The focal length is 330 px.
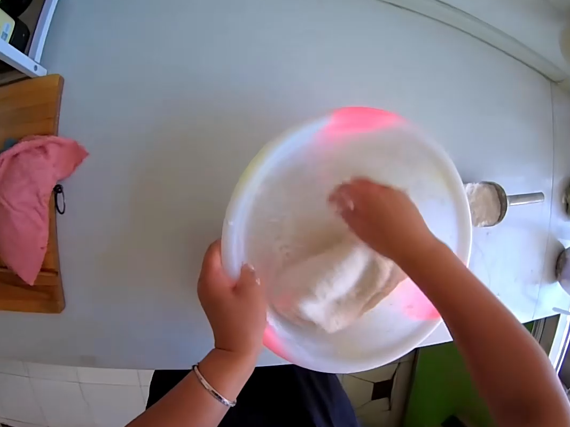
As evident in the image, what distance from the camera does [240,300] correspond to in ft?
0.969

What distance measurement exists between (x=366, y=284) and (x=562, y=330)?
72.6 centimetres

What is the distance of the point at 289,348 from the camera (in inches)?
13.88

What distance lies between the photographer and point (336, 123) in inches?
14.55

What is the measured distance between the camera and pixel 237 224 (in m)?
0.325

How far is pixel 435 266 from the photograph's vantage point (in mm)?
286

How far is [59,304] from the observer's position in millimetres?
359

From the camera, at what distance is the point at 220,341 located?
0.295 m

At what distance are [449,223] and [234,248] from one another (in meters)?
0.276

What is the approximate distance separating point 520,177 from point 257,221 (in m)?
0.547

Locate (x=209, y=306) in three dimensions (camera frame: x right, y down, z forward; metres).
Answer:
(-0.073, 0.088, 0.302)

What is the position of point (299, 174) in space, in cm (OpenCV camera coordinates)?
(1.8, -5.1, 43.0)

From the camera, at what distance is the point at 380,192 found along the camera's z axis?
339 mm

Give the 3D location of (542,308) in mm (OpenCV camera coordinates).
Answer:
(616, 208, 583)

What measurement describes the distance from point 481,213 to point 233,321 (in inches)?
17.00

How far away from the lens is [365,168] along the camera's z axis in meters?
0.430
